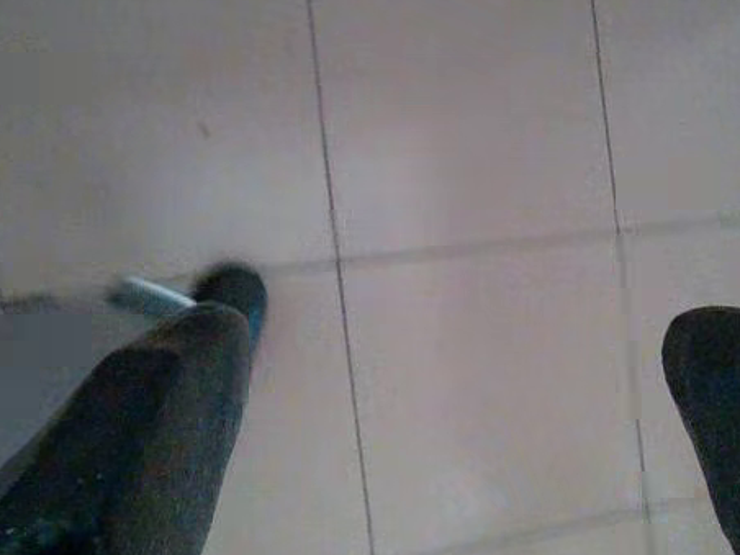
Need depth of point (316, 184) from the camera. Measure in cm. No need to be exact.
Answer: 66
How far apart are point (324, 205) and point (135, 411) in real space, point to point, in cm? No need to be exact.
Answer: 60
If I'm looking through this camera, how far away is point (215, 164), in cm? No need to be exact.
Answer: 64
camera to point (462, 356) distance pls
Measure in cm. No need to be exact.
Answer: 68
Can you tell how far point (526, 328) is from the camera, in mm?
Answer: 687
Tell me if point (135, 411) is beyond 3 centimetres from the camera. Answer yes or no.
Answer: Yes.
